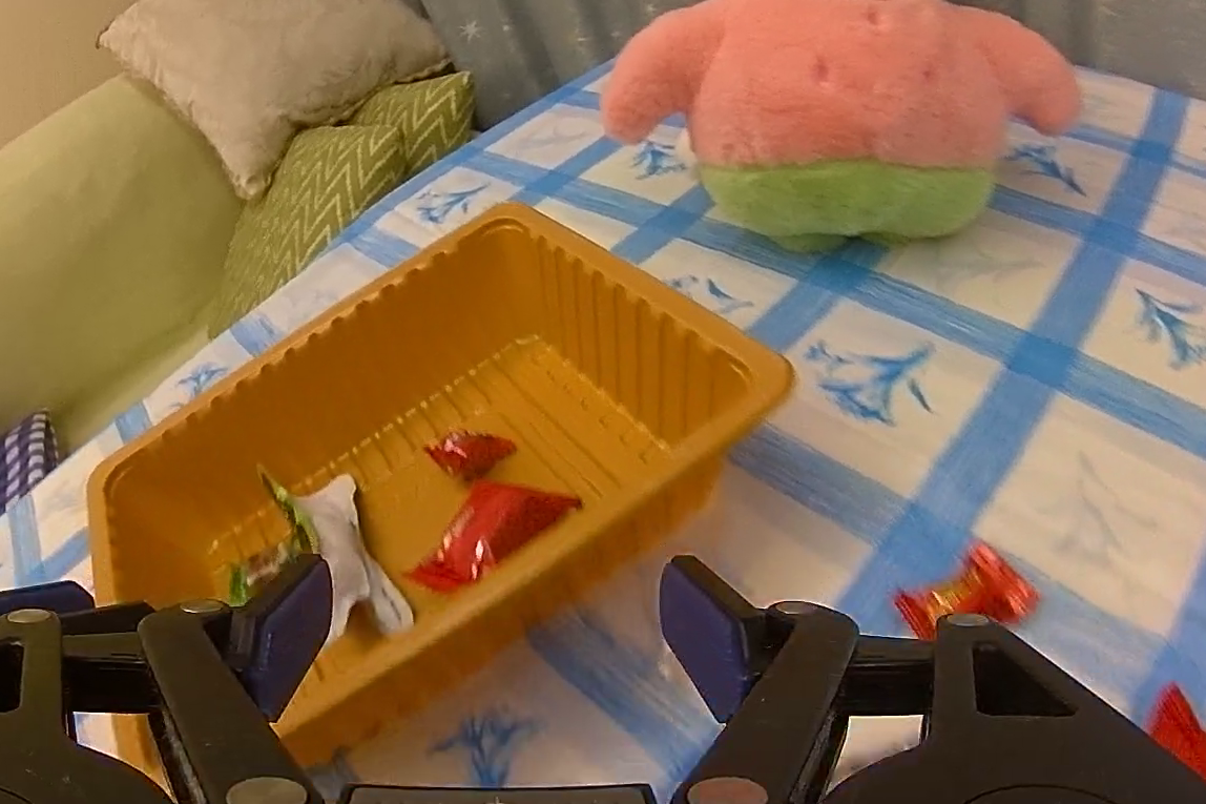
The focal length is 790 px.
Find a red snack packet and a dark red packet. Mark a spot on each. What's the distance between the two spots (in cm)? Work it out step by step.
Red snack packet: at (500, 516), depth ≈ 30.2 cm
Dark red packet: at (465, 454), depth ≈ 35.3 cm
Gap in the image plane ≈ 2.5 cm
Depth gap = 35.3 - 30.2 = 5.1 cm
Distance = √(gap in the image plane² + depth gap²) = √(2.5² + 5.1²) = 5.7 cm
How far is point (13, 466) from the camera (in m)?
1.008
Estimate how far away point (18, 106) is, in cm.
120.8
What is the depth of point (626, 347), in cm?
34.2
